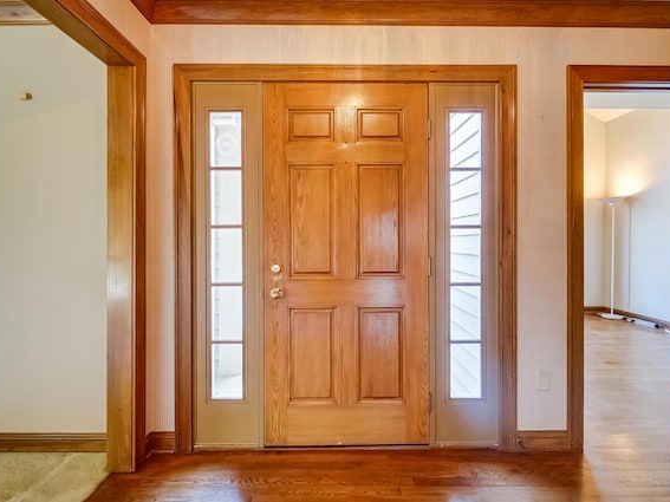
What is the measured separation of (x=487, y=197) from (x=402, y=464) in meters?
1.68

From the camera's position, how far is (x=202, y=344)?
2.41m

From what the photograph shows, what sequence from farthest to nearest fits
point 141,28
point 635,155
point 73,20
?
1. point 635,155
2. point 141,28
3. point 73,20

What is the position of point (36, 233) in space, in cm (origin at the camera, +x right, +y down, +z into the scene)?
(-186, -11, 243)

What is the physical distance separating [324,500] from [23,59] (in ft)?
10.3

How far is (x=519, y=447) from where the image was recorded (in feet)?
7.64

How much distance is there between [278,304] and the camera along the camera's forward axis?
2.41m

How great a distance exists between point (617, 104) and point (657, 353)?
2.85m

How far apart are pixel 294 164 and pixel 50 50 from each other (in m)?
1.68

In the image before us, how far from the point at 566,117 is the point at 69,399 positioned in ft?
11.8

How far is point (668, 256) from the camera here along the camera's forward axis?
5.79 meters

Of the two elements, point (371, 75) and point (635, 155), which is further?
point (635, 155)

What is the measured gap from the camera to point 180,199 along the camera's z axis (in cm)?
240

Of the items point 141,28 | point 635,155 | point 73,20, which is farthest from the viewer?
point 635,155

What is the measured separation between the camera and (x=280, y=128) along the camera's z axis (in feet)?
7.87

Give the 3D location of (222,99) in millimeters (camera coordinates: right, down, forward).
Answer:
(-699, -945, 2406)

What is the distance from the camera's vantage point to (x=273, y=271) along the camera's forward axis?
7.87 feet

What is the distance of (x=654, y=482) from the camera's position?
2.01m

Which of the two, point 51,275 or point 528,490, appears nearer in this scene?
point 528,490

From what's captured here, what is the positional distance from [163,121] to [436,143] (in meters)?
1.70

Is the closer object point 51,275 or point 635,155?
point 51,275

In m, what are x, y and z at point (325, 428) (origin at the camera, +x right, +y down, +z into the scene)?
(-0.06, 1.11, 2.39)

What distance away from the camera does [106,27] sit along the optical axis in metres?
1.96
